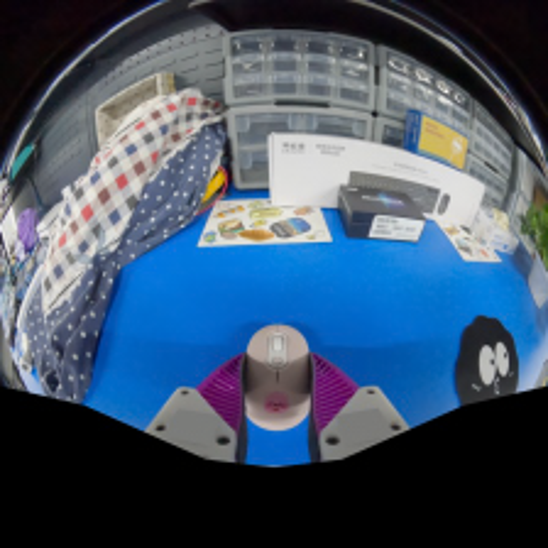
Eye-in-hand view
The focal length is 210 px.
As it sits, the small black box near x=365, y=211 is 6 centimeters tall.
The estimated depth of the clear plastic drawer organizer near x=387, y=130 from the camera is 31 centimeters.
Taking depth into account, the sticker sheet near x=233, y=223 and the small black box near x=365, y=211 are 22 centimeters apart.
